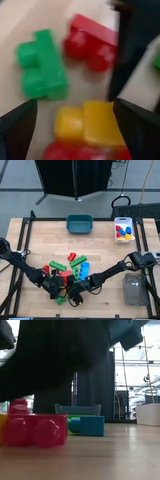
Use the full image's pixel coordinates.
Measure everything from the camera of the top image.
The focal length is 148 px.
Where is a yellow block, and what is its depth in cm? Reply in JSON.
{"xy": [84, 121], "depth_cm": 10.4}
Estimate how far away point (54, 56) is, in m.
0.12
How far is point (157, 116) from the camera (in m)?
0.08
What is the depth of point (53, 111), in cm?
13.6
